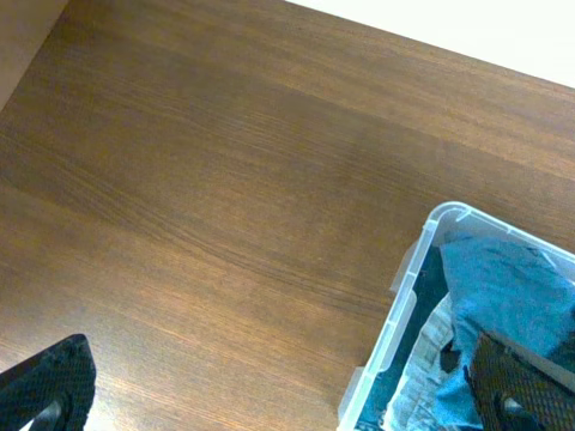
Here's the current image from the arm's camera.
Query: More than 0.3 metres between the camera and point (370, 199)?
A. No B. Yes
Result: B
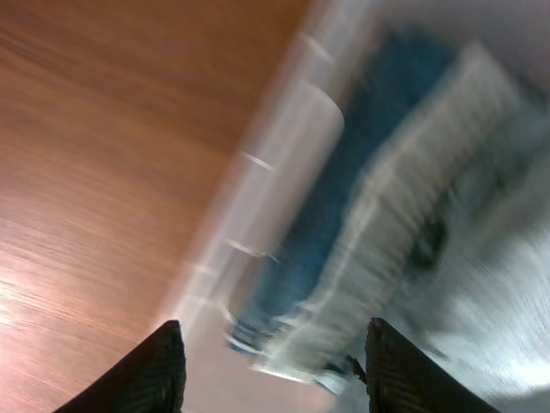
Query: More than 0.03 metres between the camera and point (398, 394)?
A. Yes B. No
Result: A
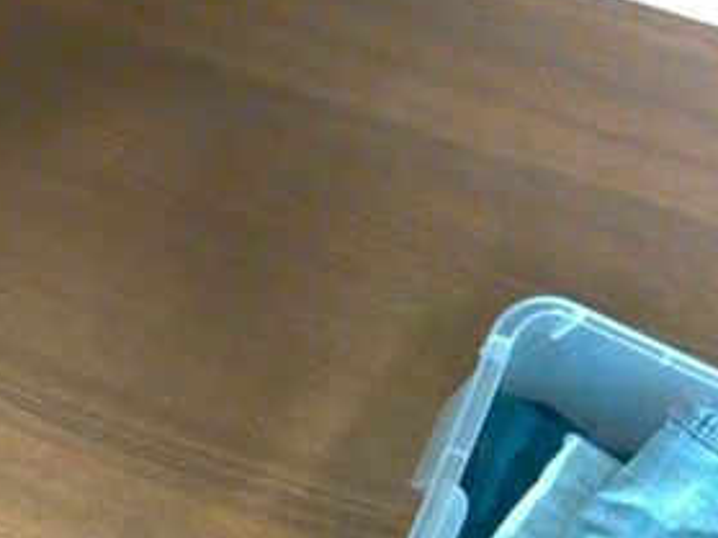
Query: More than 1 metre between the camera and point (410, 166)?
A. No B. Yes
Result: A
